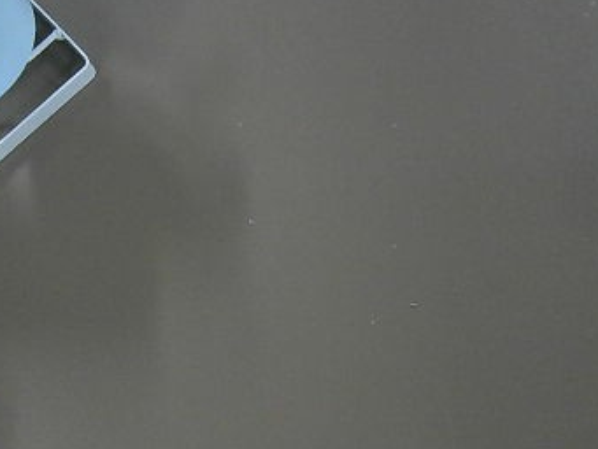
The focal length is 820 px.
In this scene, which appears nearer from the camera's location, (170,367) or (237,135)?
(170,367)

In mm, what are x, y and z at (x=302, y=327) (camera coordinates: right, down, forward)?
(2, 50, 400)

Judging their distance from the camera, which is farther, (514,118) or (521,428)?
(514,118)

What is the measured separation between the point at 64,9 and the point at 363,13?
162 mm

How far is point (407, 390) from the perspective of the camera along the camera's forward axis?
1.288ft

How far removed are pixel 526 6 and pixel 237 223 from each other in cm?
19.0

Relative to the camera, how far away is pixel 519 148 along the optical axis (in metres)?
0.418

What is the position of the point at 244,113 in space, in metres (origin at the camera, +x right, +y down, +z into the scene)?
(-0.028, -0.058, 0.425)

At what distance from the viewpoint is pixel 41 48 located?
424mm

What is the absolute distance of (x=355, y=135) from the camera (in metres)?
0.421

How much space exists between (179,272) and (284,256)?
0.175 ft

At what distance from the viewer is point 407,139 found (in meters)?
0.420

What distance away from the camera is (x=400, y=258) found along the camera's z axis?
407 mm

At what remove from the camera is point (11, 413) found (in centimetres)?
39.3

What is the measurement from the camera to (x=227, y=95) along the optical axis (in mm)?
427

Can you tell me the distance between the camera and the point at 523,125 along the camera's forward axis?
42.1cm

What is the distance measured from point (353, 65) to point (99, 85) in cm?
13.5

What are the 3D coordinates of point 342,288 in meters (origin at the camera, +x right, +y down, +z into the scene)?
(0.022, 0.032, 0.404)

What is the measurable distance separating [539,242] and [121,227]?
20.8 cm

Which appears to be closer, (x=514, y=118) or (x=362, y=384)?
(x=362, y=384)

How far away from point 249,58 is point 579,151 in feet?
0.573
